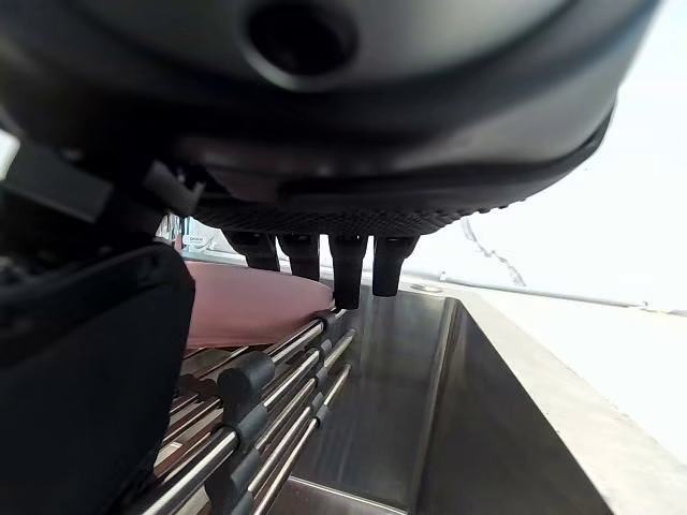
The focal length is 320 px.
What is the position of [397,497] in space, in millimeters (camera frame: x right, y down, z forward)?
(55, 231, 329)

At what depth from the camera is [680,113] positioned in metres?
0.330

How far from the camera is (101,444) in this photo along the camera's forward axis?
0.048 meters

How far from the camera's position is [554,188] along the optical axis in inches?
14.76

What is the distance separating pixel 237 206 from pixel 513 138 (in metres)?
0.056

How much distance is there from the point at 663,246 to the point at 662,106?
147 mm

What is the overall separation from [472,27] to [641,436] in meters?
0.077

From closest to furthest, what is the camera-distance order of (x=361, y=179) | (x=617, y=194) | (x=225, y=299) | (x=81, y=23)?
(x=81, y=23) → (x=361, y=179) → (x=225, y=299) → (x=617, y=194)

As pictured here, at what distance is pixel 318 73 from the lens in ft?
0.143

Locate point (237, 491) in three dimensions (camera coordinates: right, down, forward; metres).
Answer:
(-0.026, 0.055, 0.081)

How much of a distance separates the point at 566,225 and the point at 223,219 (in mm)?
418

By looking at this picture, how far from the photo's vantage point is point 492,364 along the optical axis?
10.4cm

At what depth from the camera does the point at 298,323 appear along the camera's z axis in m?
0.127

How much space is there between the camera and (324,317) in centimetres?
13.2

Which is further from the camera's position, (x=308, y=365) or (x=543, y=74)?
(x=308, y=365)

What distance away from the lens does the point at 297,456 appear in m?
0.115

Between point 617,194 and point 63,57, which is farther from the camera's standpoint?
point 617,194

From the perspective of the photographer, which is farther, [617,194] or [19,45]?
[617,194]

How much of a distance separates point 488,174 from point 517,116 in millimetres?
12

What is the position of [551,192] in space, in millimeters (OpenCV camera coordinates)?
(241, -89, 377)

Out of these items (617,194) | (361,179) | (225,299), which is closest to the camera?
(361,179)

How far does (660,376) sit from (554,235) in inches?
8.89

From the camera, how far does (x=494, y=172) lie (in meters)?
0.061
